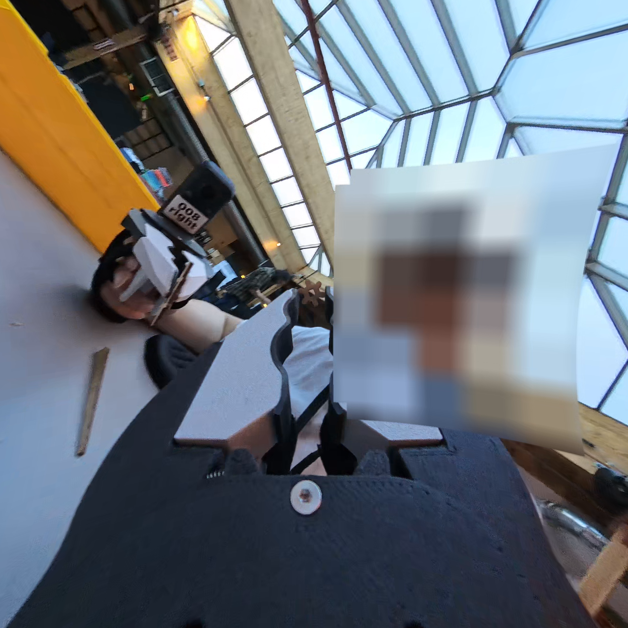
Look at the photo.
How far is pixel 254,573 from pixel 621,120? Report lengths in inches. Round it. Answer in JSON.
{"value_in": 199}
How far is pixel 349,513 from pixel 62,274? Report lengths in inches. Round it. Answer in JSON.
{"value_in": 13}
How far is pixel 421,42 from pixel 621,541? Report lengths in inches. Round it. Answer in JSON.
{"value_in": 278}
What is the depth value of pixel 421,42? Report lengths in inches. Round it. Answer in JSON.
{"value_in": 171}
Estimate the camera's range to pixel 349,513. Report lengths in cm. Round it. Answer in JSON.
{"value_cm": 5}
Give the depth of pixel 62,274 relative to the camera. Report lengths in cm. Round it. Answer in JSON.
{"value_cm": 25}
